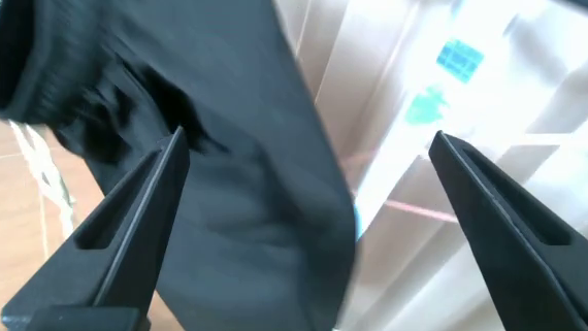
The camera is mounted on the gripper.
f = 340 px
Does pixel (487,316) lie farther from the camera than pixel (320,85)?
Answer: no
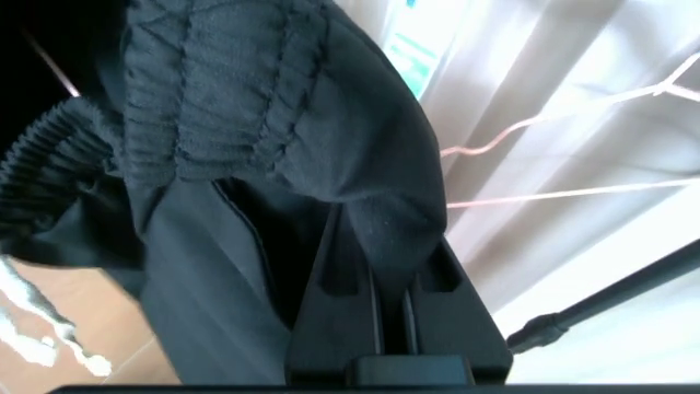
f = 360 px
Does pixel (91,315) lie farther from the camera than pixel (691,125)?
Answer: yes
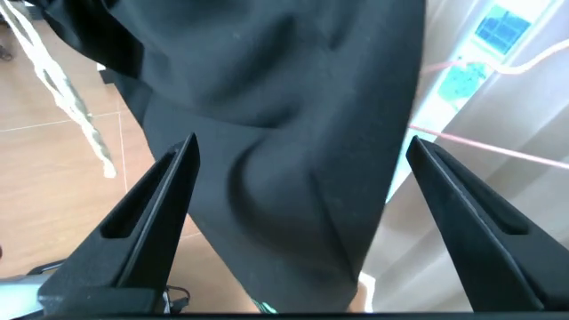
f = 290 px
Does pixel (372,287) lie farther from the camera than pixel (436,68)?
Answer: yes
